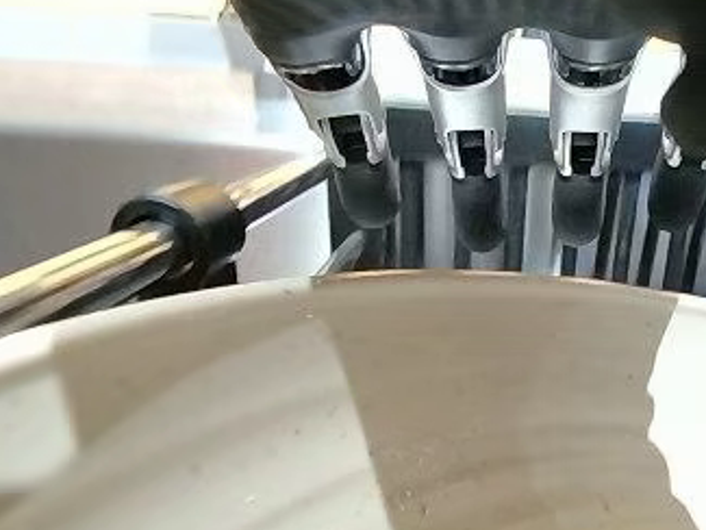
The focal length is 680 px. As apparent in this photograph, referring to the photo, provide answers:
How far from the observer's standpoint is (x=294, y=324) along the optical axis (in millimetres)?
110

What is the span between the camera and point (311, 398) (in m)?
0.140

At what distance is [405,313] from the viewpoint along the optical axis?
119mm

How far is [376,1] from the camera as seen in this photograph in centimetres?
7.7

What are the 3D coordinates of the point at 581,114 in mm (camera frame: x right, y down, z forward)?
(51, -34, 151)

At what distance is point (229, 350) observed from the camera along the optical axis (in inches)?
4.32

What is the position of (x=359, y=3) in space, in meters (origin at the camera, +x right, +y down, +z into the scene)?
(0.001, -0.027, 0.078)

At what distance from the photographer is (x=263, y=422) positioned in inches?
5.32

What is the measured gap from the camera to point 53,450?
0.096m

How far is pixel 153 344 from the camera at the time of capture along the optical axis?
0.092 metres

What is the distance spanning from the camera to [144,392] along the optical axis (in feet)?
0.380

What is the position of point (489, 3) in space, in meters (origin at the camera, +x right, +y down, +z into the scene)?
(0.014, -0.026, 0.071)
